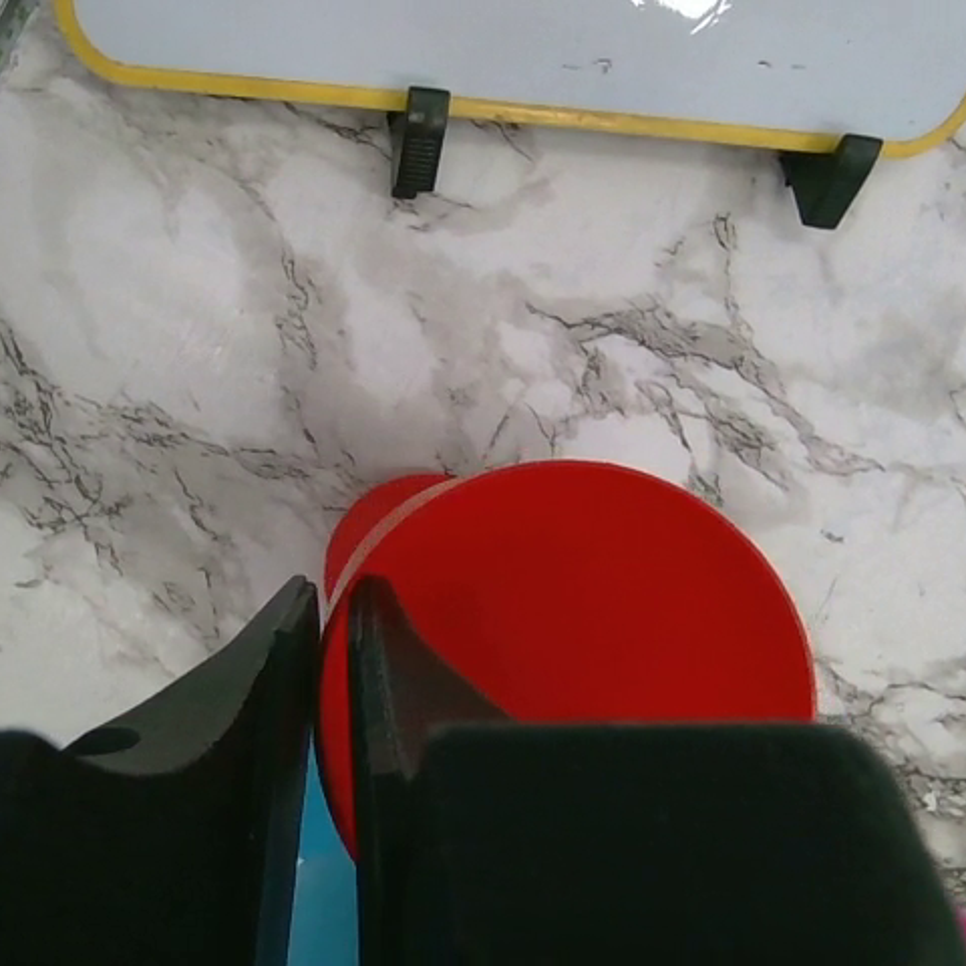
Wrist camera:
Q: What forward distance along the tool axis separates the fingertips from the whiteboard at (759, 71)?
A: It's 18.1 cm.
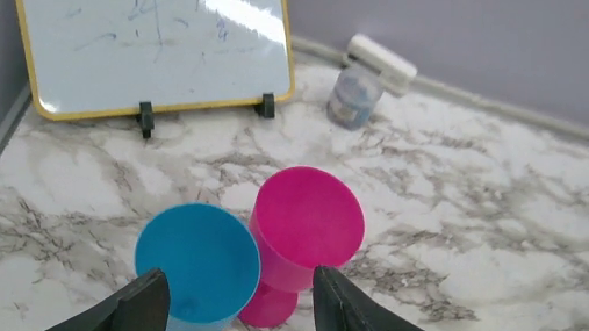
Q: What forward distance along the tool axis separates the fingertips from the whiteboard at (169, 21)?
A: It's 41.7 cm.
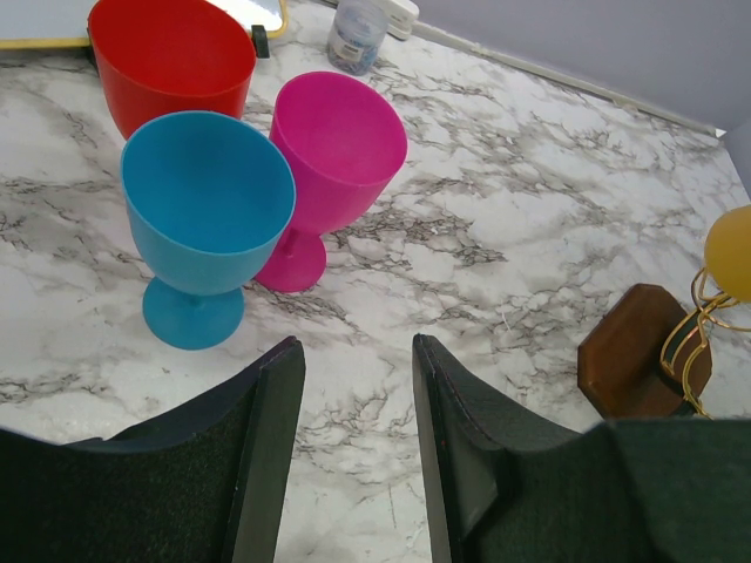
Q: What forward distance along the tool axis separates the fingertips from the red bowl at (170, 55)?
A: It's 20.6 cm.
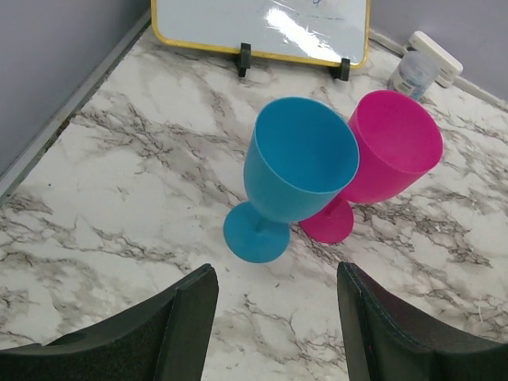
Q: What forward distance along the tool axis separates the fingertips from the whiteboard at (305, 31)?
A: It's 44.0 cm.
